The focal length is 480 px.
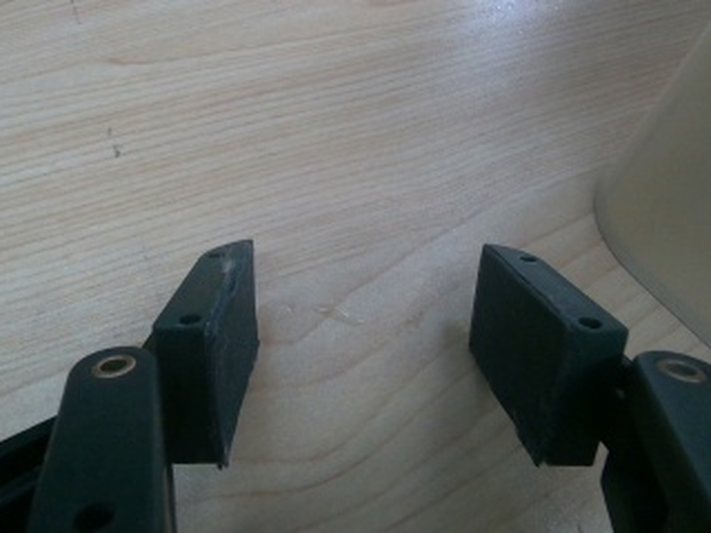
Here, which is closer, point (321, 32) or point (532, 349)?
point (532, 349)

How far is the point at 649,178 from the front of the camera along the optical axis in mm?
114

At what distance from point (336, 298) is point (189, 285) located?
4.2 centimetres

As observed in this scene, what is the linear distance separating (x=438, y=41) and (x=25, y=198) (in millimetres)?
135

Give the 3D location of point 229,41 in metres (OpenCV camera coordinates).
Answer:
(-0.041, -0.074, 0.155)

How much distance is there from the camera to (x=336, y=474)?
95 mm

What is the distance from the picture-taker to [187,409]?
6.9cm

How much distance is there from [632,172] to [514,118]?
0.133 ft

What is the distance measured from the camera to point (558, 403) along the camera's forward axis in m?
0.072

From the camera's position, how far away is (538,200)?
13.4cm

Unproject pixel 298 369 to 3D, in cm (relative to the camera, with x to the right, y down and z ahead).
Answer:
(-1.3, 2.3, 10.5)

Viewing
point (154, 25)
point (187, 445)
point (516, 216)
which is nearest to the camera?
point (187, 445)

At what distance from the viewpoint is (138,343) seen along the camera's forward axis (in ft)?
0.343

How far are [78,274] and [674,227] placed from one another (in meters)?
0.138

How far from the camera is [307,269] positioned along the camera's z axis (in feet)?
0.384

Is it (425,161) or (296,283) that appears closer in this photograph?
(296,283)

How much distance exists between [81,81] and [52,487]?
0.443 feet

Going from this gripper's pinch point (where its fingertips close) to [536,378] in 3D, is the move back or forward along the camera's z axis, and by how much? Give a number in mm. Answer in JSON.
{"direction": "back", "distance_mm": 37}

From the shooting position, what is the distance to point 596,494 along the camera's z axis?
0.097 meters

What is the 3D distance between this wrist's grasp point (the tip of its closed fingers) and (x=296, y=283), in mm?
17

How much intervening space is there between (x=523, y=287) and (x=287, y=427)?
0.054 metres

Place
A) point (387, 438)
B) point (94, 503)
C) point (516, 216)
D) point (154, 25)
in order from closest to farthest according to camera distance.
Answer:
point (94, 503) → point (387, 438) → point (516, 216) → point (154, 25)

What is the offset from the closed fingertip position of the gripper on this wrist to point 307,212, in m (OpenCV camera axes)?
(-0.015, -0.021, 0.012)

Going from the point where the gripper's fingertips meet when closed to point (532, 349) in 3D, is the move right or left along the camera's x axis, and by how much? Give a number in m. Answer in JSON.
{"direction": "right", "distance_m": 0.025}

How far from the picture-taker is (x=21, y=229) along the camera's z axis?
0.378ft

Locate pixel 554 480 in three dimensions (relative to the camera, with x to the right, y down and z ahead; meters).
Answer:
(0.039, 0.043, 0.099)

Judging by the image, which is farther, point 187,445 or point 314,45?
point 314,45
